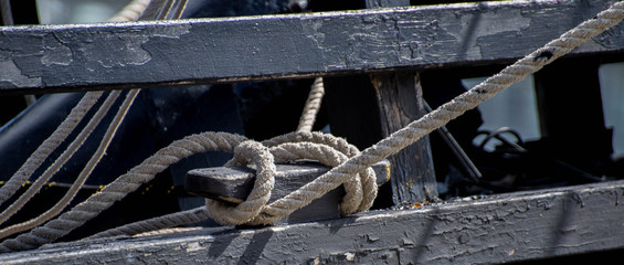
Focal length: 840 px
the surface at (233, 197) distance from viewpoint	106.0 centimetres
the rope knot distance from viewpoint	107.3 centimetres
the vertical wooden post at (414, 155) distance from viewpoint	129.4 centimetres
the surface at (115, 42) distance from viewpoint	110.5 centimetres
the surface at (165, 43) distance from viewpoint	112.4 centimetres
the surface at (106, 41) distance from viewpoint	110.2 centimetres
